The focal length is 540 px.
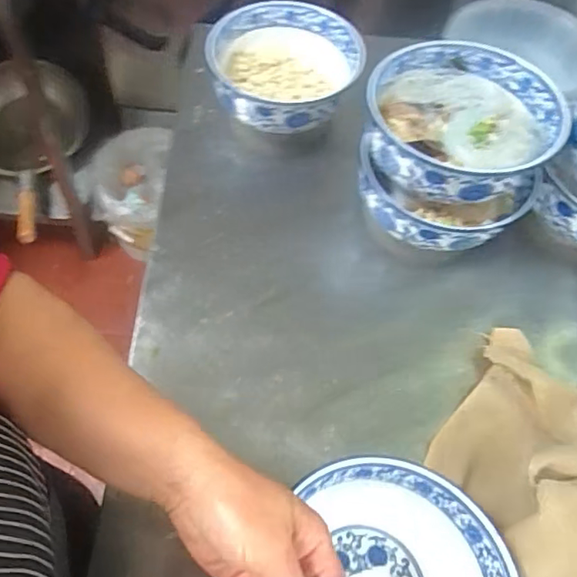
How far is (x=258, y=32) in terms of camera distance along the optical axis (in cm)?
66.9

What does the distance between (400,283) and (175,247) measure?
238 mm

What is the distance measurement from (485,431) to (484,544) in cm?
12.6

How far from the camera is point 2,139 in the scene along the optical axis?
1.231 metres

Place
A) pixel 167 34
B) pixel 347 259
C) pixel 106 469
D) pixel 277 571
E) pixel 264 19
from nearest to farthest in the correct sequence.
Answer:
pixel 277 571, pixel 106 469, pixel 347 259, pixel 264 19, pixel 167 34

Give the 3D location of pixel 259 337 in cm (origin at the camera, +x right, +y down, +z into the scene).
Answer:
(-3.3, 4.9, 52.7)

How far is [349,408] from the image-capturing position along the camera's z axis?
0.502 m

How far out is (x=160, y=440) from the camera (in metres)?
0.293

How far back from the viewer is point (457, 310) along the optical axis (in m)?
0.573

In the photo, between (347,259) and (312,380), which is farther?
(347,259)

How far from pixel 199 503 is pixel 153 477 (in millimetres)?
33

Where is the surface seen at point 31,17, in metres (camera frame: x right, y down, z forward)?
(-0.680, -0.705, 1.363)

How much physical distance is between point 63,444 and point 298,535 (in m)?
0.144

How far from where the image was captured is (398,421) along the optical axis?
0.502 m

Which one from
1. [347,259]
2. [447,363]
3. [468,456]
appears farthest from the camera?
[347,259]

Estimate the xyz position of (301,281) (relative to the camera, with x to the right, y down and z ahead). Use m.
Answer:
(0.008, -0.006, 0.570)

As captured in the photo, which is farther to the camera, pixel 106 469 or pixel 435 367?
pixel 435 367

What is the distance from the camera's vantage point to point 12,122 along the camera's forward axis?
123.2 centimetres

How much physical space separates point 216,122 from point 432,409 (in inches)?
16.07

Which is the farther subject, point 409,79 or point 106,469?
point 409,79

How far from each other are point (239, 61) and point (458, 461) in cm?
50.5

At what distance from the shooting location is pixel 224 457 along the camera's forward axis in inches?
11.56

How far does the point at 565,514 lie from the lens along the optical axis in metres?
0.410
